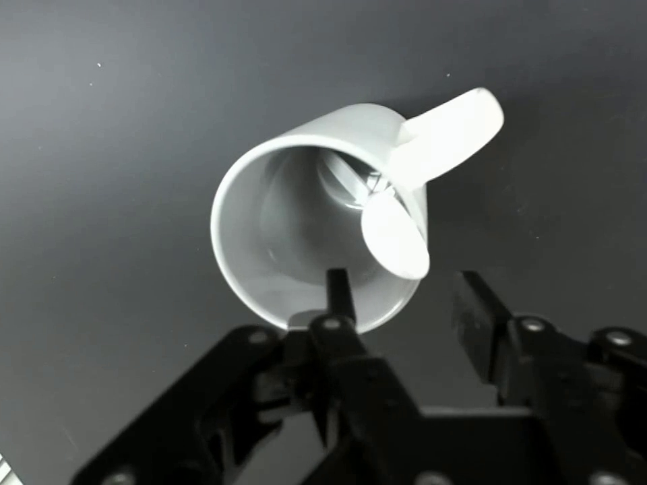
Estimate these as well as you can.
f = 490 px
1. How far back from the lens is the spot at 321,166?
~12.0 inches
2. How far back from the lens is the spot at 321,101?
~11.6 inches
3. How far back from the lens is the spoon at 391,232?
~7.3 inches
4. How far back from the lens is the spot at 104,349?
~16.9 inches
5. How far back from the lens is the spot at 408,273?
~7.3 inches
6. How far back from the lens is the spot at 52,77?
~13.1 inches
